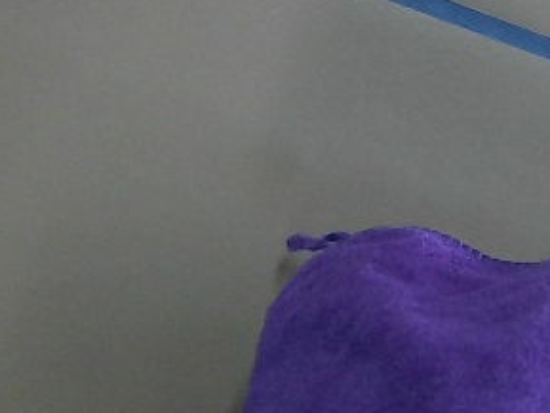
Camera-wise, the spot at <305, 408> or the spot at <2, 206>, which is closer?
the spot at <305, 408>

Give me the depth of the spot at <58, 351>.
about 38.4 cm

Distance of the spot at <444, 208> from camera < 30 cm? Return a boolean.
false

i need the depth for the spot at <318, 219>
about 38.4 cm

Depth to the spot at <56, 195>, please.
about 38.9 cm

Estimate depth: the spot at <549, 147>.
about 38.2 cm

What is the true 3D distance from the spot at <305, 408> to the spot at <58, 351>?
about 16.7 cm

